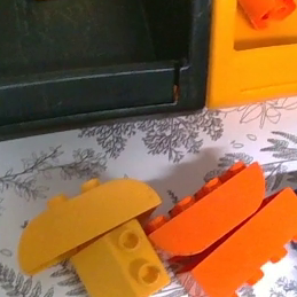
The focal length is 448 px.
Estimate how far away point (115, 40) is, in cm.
25.2
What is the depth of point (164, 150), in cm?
24.0
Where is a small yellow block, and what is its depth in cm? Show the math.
Position in the image: (119, 273)
Edge pixels: (85, 289), (155, 250)
Size in pixels = sqrt((155 - 85)**2 + (289 - 250)**2) = 80 px
True size ~ 3.6 cm
Distance = focal length * true size / size in pixels = 448 * 3.6 / 80 = 20.2 cm
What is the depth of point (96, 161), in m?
0.229
